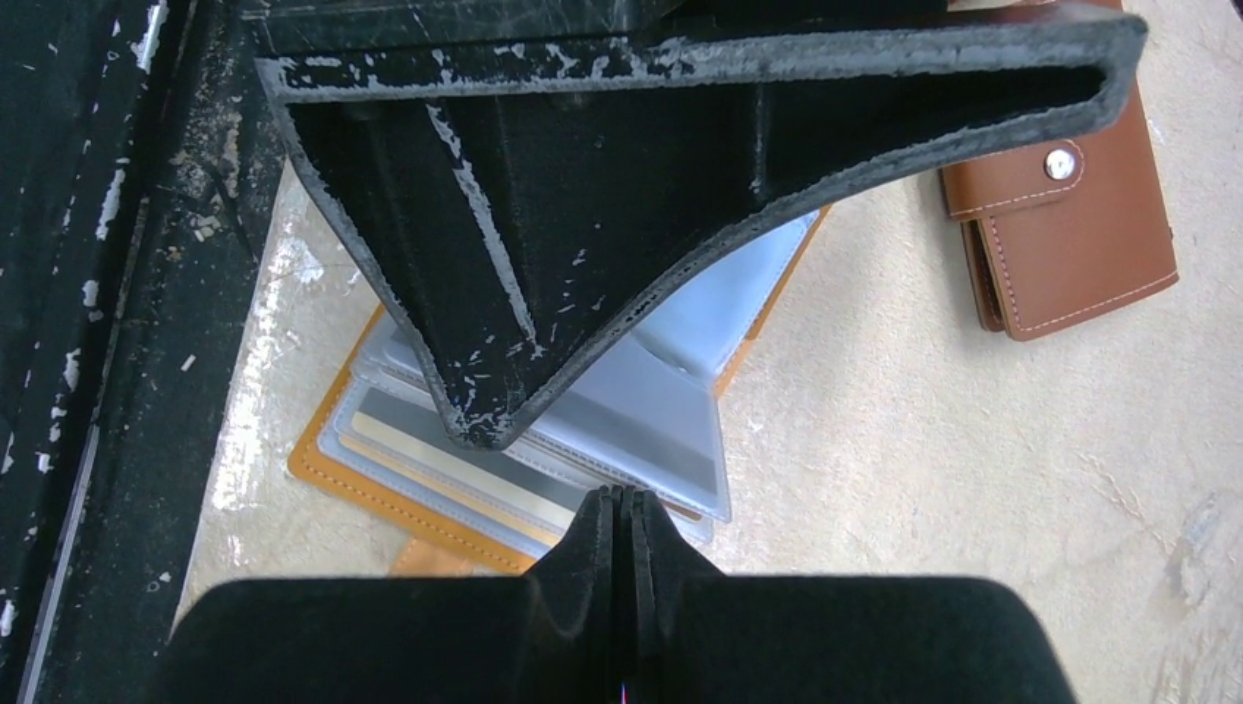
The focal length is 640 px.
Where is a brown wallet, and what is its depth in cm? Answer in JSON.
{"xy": [1054, 204], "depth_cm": 20.4}
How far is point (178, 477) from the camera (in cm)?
19.1
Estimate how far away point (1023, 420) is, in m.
0.23
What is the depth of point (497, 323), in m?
0.11
